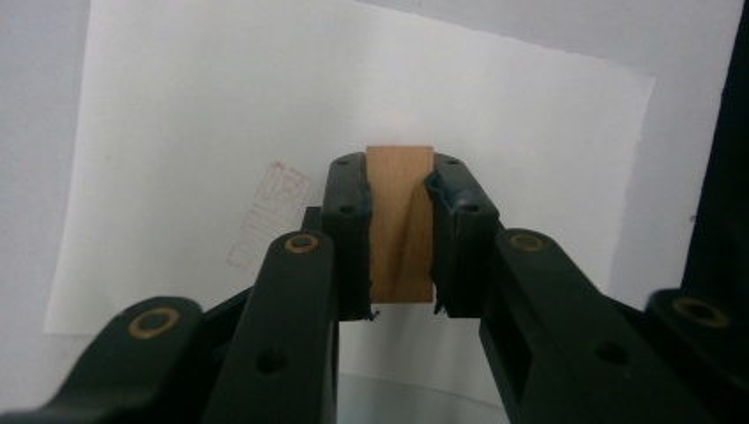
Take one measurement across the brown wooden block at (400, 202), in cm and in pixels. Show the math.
Actual size ~ 3.9 cm
Edges: (400, 147), (400, 301)
Apparent size = 301 - 147 = 154 px
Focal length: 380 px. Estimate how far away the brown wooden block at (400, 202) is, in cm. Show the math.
Depth = focal length * actual size / apparent size = 380 * 3.9 / 154 = 9.6 cm
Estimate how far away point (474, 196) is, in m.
0.08
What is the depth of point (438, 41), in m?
0.11
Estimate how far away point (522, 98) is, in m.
0.11
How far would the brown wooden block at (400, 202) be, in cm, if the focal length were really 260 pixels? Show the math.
Depth = focal length * actual size / apparent size = 260 * 3.9 / 154 = 6.6 cm
